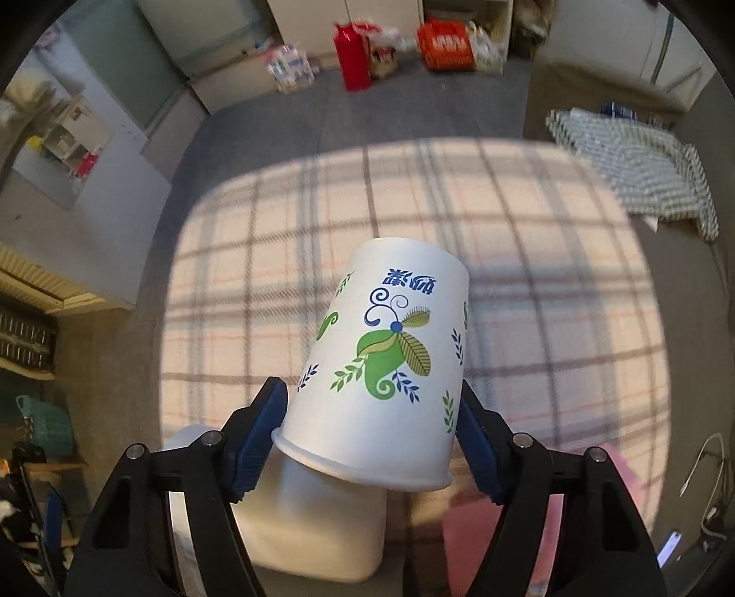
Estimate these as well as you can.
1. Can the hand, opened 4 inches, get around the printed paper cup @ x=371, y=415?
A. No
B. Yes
B.
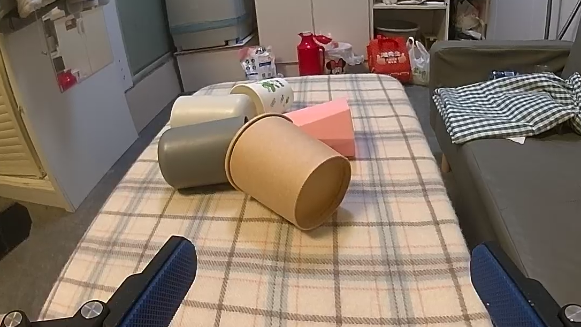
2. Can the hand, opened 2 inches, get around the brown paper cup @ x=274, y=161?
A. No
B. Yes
A.
